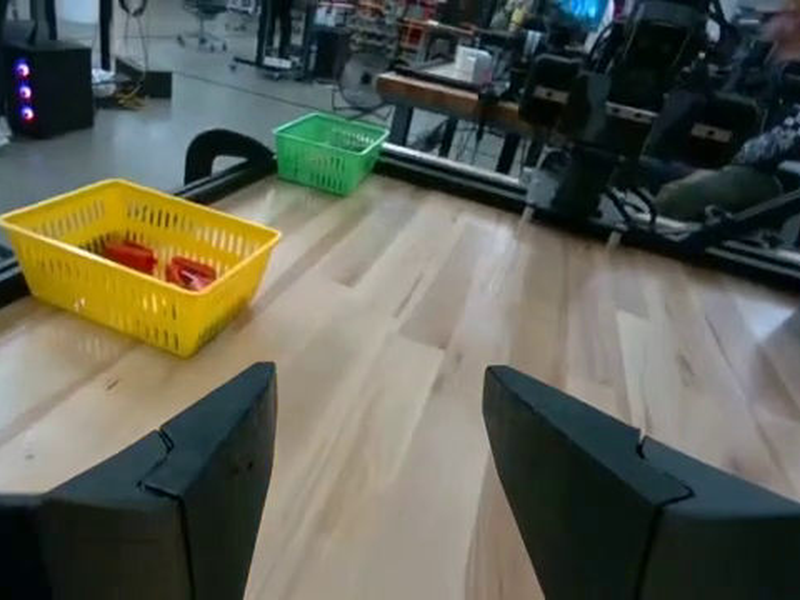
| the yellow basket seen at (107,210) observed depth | 42.1 cm |
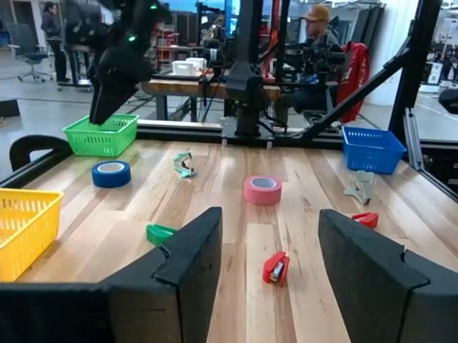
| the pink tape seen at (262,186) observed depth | 51.0 cm |
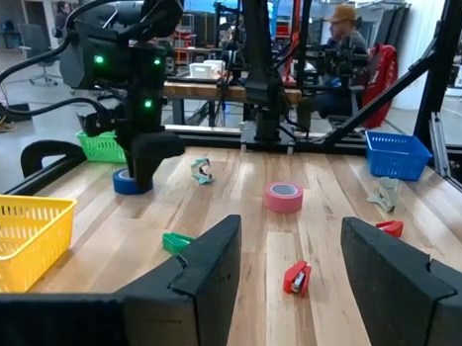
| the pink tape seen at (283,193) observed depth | 51.1 cm |
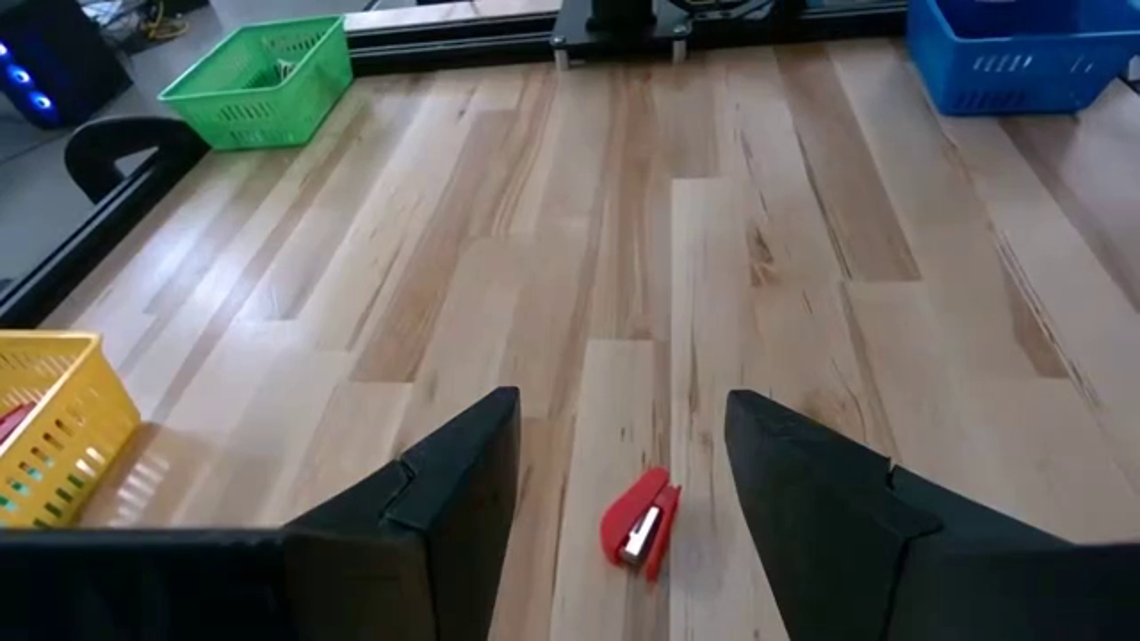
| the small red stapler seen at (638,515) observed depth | 22.5 cm |
